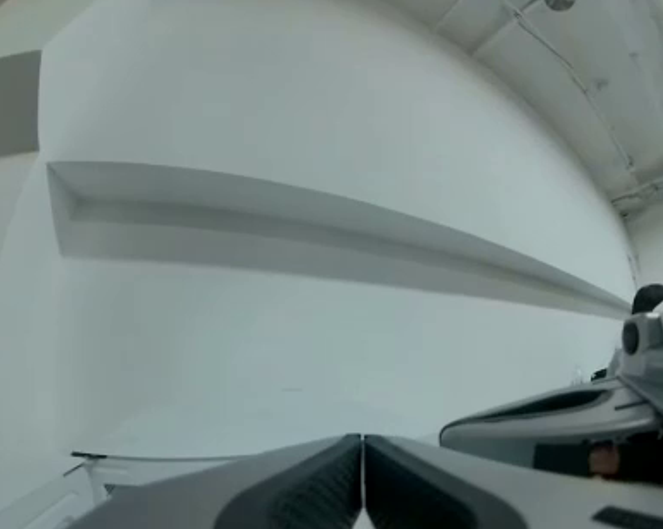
A string stretched from the surface at (588, 244) to the surface at (134, 237) would measure 2340mm.
Relative to the camera, the surface at (134, 237) sits at a depth of 563mm.
Measured from the camera, the closer of the surface at (588, 244) and the surface at (401, 145) is the surface at (401, 145).
The segment joining the surface at (253, 395) and the surface at (401, 145) has a length of 793mm.
In this photo, of the surface at (471, 129) and the surface at (306, 155), the more distant one is the surface at (471, 129).
Out of the surface at (253, 395) and the surface at (392, 217), the one further from the camera is the surface at (392, 217).
